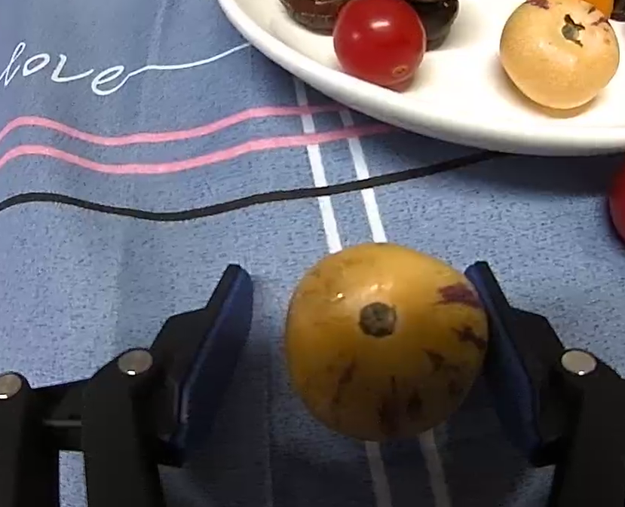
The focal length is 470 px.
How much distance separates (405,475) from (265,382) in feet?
0.138

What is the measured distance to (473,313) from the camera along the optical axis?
92 millimetres

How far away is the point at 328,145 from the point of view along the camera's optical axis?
0.148 m

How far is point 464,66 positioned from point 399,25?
0.129 ft

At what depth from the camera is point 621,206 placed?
0.113m

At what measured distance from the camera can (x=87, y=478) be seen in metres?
0.058

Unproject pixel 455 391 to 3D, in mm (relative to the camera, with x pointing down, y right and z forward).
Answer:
(29, 28, 90)

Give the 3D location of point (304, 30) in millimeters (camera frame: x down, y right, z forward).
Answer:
(-86, -4, 165)

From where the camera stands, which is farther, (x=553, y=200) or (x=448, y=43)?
(x=448, y=43)

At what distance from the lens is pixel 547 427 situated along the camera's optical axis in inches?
2.70

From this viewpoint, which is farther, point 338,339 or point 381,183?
point 381,183

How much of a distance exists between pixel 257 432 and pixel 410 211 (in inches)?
3.02

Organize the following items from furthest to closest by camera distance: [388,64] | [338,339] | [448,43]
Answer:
[448,43], [388,64], [338,339]

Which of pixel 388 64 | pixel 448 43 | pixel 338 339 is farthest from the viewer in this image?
pixel 448 43

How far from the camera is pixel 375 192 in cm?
14.0

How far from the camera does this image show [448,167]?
14.2 centimetres

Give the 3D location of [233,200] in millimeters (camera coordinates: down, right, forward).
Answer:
(-16, -24, 141)

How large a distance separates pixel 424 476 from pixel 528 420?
41 mm

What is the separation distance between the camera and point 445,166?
14.2 cm

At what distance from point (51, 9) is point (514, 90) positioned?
244 millimetres

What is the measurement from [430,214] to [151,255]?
84 millimetres

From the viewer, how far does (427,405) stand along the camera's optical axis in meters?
0.088

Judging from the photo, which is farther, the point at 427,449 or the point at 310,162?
the point at 310,162
